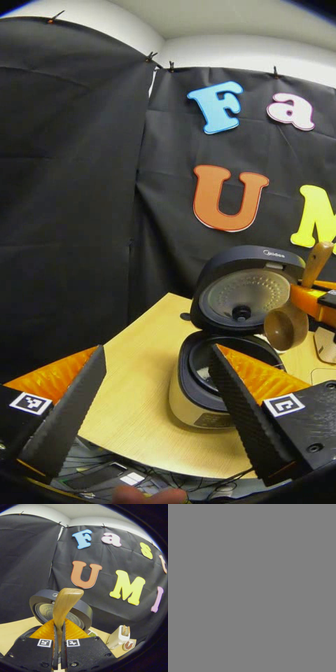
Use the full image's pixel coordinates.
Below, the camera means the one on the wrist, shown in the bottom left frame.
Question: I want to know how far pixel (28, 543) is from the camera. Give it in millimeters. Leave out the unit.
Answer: 635

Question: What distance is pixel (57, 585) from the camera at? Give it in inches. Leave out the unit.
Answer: 34.2

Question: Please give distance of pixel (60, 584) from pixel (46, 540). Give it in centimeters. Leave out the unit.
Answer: 69.2

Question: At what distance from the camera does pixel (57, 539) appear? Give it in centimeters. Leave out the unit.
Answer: 83.1

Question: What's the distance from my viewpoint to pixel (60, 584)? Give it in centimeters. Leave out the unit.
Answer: 84.0

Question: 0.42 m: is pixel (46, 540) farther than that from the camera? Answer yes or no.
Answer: Yes

